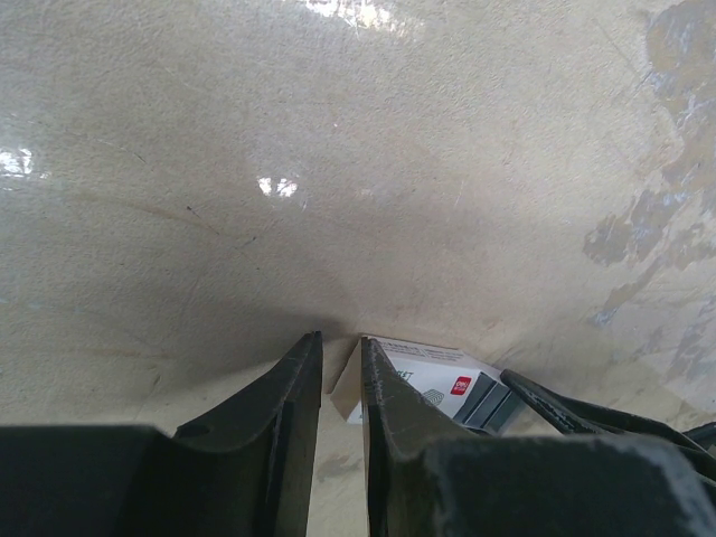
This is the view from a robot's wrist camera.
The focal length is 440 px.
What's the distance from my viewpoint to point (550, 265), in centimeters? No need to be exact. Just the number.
19

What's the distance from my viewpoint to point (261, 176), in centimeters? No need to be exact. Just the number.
12

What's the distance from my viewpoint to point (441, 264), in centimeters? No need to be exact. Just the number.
16

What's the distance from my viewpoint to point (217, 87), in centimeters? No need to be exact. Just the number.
10

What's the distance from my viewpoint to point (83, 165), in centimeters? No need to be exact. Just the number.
10

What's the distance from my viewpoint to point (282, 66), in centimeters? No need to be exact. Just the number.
11

